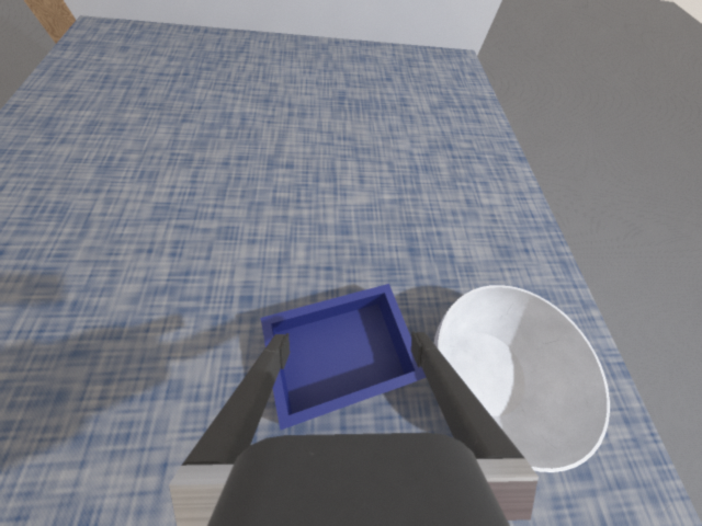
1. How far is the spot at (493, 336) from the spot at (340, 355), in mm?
164 millimetres
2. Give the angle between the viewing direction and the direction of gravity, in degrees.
28°
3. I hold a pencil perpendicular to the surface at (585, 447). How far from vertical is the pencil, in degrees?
84°
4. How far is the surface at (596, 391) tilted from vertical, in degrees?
7°
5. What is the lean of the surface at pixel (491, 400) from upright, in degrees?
90°
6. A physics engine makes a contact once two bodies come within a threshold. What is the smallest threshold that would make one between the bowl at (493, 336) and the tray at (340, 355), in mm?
7 millimetres
